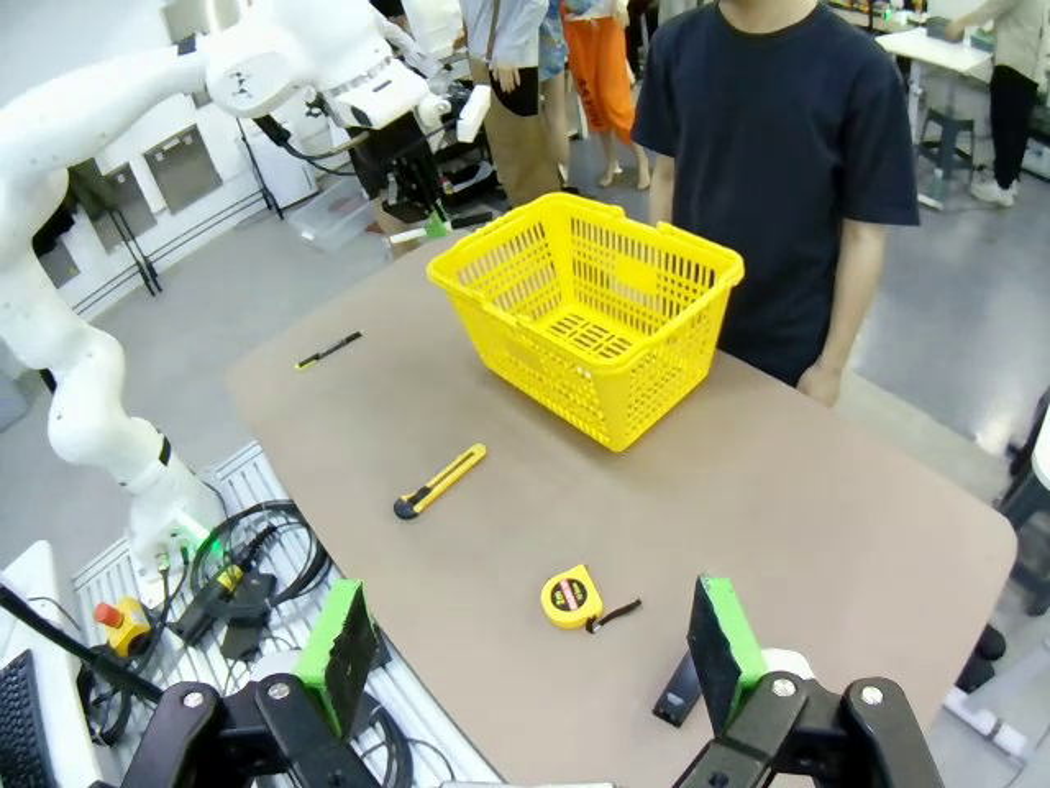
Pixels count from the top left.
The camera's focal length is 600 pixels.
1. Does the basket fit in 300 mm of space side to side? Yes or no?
no
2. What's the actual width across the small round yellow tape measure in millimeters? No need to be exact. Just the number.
58
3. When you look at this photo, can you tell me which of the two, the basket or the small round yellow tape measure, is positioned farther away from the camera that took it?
basket
